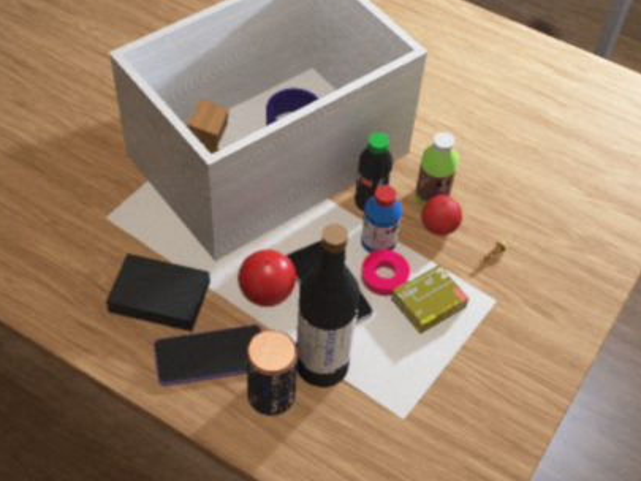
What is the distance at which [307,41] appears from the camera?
5.473 feet

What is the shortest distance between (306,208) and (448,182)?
0.22 metres

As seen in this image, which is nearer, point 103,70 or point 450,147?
point 450,147

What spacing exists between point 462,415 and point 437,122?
0.55 metres

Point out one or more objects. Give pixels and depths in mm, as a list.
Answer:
- can (271, 372): 1227 mm
- bottle (372, 168): 1462 mm
- phone (203, 355): 1365 mm
- block (208, 122): 1507 mm

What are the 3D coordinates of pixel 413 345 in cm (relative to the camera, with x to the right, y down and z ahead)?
(13.3, 15.0, 140.0)

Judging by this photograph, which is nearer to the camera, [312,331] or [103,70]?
[312,331]

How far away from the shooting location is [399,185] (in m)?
1.58

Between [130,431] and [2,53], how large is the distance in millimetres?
920

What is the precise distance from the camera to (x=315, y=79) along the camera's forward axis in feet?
5.61

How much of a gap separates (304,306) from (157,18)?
0.80 metres

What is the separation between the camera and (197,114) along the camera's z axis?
151.0 centimetres

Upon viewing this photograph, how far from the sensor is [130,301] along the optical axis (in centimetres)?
138.6

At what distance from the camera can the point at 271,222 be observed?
1.50 m

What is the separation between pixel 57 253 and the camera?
4.812ft

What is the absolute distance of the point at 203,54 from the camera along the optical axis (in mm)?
1525

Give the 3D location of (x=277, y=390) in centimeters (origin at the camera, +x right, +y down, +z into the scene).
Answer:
(-5.5, 19.3, 126.2)
